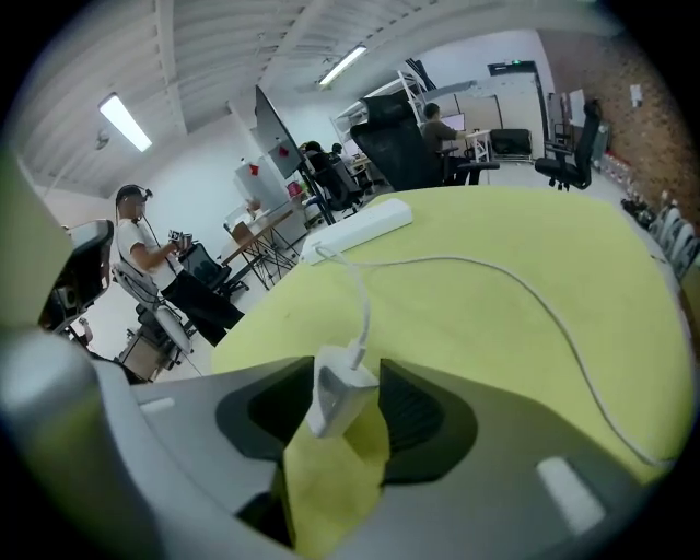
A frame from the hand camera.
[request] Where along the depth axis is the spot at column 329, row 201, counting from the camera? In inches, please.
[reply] The depth is 76.3 inches.
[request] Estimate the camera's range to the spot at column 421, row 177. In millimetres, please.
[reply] Roughly 781 millimetres.
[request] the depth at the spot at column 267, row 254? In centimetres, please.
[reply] Around 238.4 centimetres.
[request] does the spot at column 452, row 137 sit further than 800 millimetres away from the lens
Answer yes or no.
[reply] Yes.
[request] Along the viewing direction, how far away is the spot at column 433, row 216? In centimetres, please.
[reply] The camera is 27.0 centimetres from the spot at column 433, row 216.
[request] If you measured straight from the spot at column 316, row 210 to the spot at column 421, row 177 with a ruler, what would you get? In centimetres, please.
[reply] Around 264.8 centimetres, point to point.
